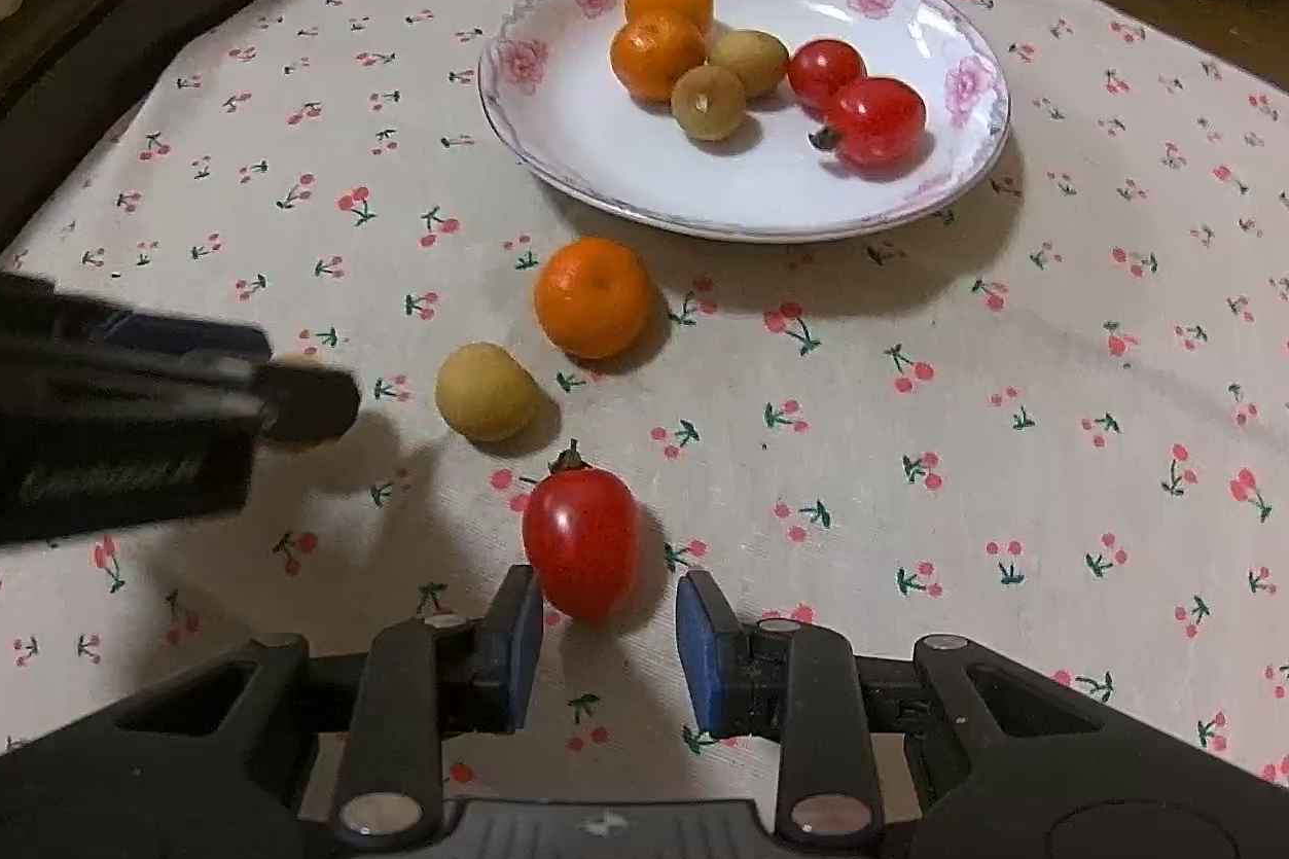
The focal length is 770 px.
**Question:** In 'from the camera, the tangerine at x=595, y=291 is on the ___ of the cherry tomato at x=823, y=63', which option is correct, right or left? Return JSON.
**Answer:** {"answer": "left"}

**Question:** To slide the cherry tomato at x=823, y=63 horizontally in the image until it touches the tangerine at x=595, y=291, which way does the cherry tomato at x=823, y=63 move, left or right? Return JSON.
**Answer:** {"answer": "left"}

